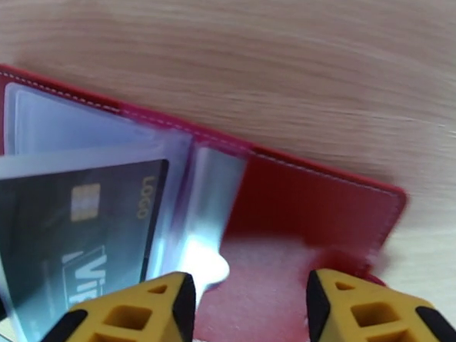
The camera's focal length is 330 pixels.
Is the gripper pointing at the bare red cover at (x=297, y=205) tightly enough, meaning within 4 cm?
yes
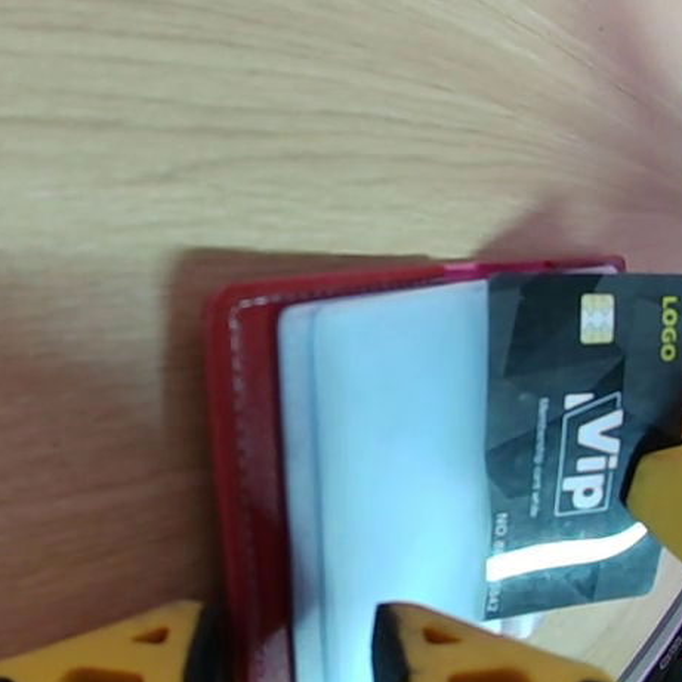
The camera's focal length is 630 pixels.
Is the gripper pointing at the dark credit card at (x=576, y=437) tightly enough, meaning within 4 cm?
no
